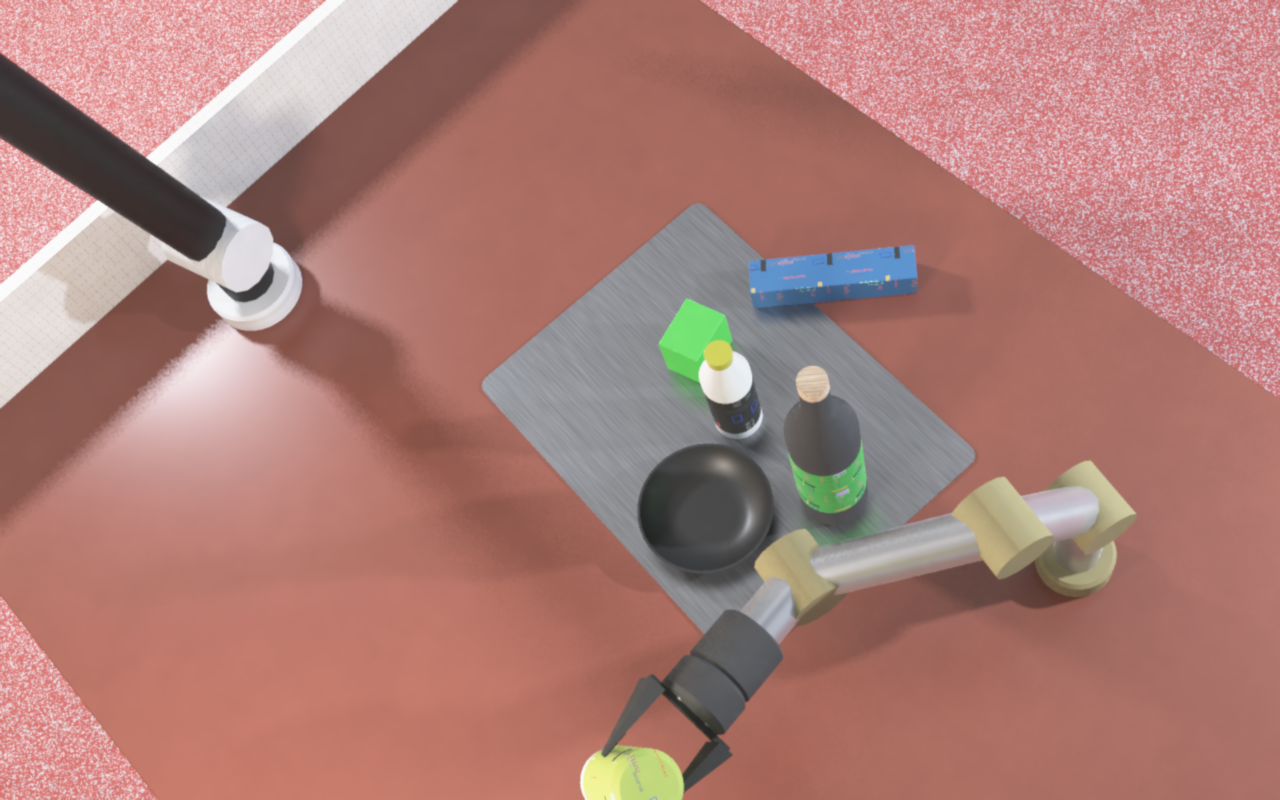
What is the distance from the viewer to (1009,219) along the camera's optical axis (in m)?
1.730

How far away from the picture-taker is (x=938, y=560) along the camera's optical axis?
129.0cm

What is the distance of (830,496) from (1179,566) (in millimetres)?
373

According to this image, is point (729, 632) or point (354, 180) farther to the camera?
point (354, 180)

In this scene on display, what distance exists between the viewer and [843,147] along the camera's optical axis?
1.814 m

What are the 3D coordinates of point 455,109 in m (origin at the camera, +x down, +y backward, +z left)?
(-0.390, -1.953, 0.248)

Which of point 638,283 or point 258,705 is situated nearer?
point 258,705

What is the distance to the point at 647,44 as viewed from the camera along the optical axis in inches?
76.26

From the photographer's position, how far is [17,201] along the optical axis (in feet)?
10.031

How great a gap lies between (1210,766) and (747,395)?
1.965 feet

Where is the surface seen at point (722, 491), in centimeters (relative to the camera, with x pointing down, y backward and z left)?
(10.4, -165.0, -9.4)

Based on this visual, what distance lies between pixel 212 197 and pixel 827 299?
2.721 feet

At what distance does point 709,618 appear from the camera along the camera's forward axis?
5.236 ft

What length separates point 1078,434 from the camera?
1606 millimetres

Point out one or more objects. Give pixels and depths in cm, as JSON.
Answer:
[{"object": "block", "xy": [692, 338], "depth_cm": 166.6}, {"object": "bowl", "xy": [705, 508], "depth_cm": 164.5}]

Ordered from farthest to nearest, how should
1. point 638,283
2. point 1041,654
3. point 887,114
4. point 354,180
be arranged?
1. point 887,114
2. point 354,180
3. point 638,283
4. point 1041,654

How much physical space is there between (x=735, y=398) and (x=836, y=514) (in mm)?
168

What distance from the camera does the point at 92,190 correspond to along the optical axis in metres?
1.544
